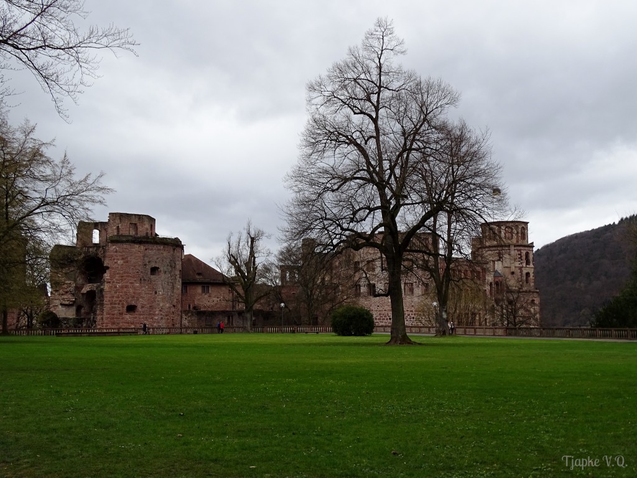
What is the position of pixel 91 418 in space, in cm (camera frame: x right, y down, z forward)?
(-322, 254, 957)

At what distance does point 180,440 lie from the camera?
8297 mm

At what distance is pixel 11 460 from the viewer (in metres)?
7.39

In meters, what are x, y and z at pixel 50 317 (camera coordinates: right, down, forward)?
(-23.67, 6.94, 59.66)

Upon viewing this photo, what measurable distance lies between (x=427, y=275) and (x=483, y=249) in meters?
30.7

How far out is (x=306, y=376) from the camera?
14.7 metres

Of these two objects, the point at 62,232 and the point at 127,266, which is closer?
the point at 62,232

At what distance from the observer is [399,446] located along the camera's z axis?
7.97m

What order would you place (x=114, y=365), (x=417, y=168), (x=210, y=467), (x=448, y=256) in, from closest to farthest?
(x=210, y=467) < (x=114, y=365) < (x=417, y=168) < (x=448, y=256)

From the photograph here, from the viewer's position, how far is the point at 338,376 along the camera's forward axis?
14570 millimetres

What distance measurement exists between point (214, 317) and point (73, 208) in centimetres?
4372

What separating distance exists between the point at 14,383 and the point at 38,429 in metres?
4.63

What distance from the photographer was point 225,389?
40.5 ft

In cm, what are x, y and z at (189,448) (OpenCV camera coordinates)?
(-152, 246, 795)

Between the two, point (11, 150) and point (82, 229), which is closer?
point (11, 150)

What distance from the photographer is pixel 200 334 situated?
55031 millimetres

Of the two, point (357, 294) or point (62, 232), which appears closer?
point (62, 232)

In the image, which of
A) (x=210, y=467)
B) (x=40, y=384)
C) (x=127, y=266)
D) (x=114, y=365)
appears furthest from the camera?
(x=127, y=266)

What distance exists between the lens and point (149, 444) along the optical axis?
812 cm

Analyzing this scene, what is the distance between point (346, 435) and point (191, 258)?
7150 centimetres

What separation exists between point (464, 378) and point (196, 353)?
11.5 m

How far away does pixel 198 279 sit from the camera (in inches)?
2911

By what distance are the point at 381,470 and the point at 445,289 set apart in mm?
33011
